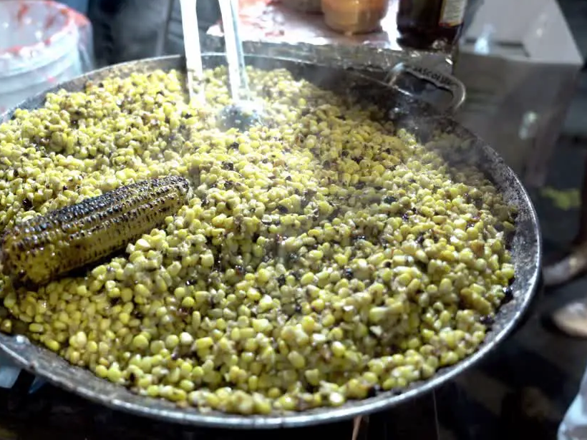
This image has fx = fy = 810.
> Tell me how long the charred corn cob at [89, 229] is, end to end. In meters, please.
0.182 m
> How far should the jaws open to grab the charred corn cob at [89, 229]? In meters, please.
0.053 m
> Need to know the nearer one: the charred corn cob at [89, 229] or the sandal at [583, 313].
the charred corn cob
